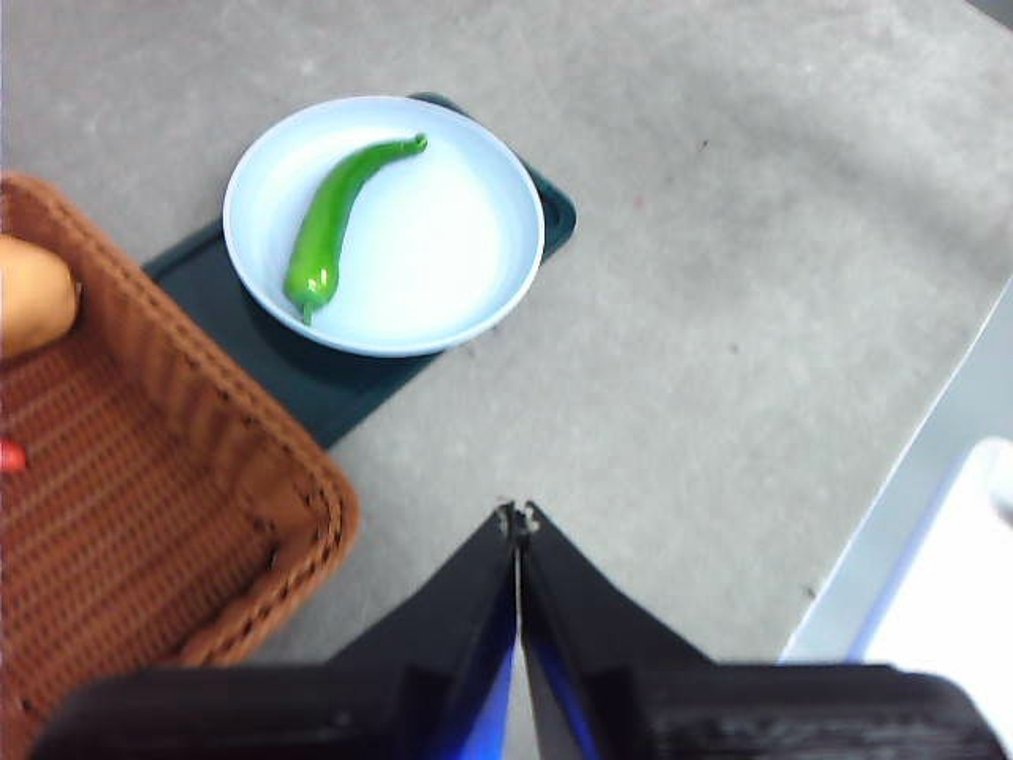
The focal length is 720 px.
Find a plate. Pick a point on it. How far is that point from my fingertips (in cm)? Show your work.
Where the fingertips would meet: pixel (517, 525), depth: about 13.3 cm
Plate: pixel (445, 236), depth: about 49.4 cm
Forward = object depth - fingertip depth = 49.4 - 13.3 = 36.1 cm
Right of the fingertips: about -5.0 cm
Down from the fingertips: about -12.6 cm
Total distance = sqrt(forward^2 + right^2 + down^2) = sqrt(36.1^2 + (-5.0)^2 + (-12.6)^2) = 38.6 cm
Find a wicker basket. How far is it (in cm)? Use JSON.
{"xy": [174, 515], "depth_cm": 37.4}
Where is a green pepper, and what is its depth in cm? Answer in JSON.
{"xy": [311, 277], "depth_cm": 42.9}
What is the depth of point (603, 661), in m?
0.078
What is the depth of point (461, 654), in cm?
8.0
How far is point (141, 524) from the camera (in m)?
0.370
